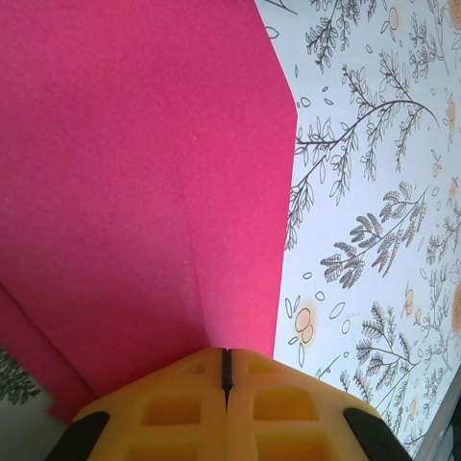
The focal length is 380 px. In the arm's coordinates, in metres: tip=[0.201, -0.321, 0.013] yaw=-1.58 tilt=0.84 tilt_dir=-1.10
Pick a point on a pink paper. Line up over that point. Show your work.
Pink paper: pixel (100, 192)
Where the gripper would land: (214, 362)
Gap right in the picture ≈ -0.030 m
Gap up in the picture ≈ 0.044 m
Picture right, in the arm's axes = (cos(yaw), sin(yaw)) = (cos(-1.58), sin(-1.58)) = (-0.009, -1.000)
Picture up, in the arm's axes = (-sin(yaw), cos(yaw)) = (1.000, -0.009)
Move = gap right × picture right + gap up × picture up = -0.030 × (-0.009, -1.000) + 0.044 × (1.000, -0.009) = (0.044, 0.030) m
Goal = tip + move = (0.201, -0.321) + (0.044, 0.030) = (0.245, -0.291) m
Distance to move = √(0.044² + 0.030²) = 0.053 m
Already lined up (within 0.02 m)? 0.053 ≥ 0.02, so no
